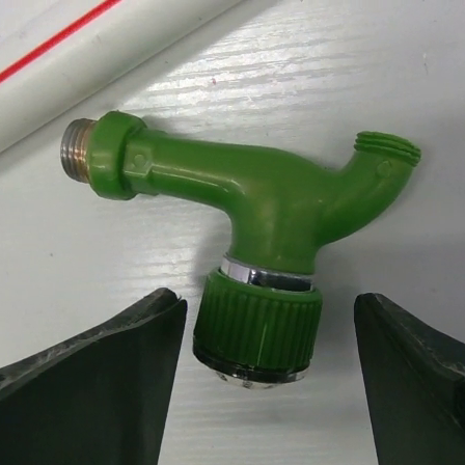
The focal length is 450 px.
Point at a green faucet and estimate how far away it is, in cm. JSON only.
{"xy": [296, 204], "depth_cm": 13.3}
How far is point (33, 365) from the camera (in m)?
0.08
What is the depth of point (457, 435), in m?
0.07
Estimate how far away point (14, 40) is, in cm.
13.1
